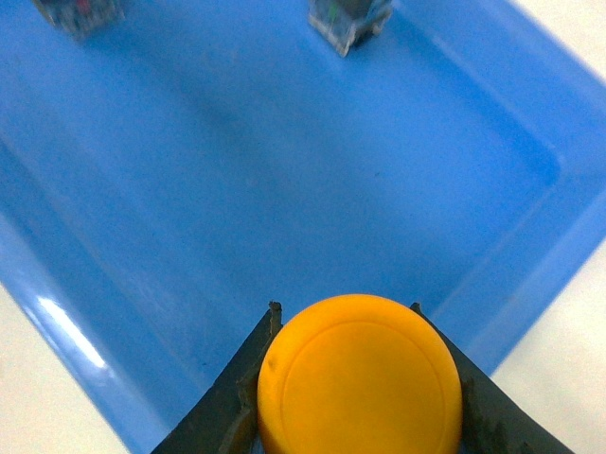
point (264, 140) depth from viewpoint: 18.9 cm
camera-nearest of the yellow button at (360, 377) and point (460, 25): the yellow button at (360, 377)
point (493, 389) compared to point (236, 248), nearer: point (493, 389)
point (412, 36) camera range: 21.4 cm
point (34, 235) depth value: 14.9 cm
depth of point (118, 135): 18.1 cm
